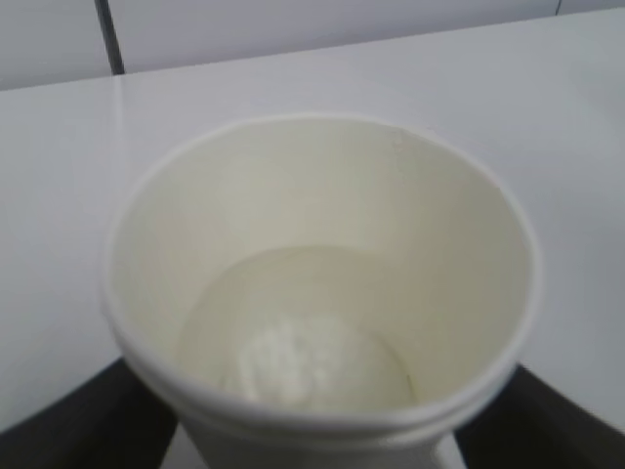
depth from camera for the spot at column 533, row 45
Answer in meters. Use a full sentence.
The range from the camera to the spot at column 533, row 45 is 0.370 m.
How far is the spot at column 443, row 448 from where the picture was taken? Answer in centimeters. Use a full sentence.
Seen from the camera, the spot at column 443, row 448 lies at a depth of 13.1 cm.
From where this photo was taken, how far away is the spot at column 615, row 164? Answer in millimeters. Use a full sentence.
Looking through the camera, the spot at column 615, row 164 is about 244 mm away.
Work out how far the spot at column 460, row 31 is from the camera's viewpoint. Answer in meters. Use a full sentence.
Measured from the camera, the spot at column 460, row 31 is 0.388 m away.
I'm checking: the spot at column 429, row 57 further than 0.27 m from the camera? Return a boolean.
true
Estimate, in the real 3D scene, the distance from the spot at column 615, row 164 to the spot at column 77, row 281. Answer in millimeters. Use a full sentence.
The spot at column 615, row 164 and the spot at column 77, row 281 are 252 mm apart.
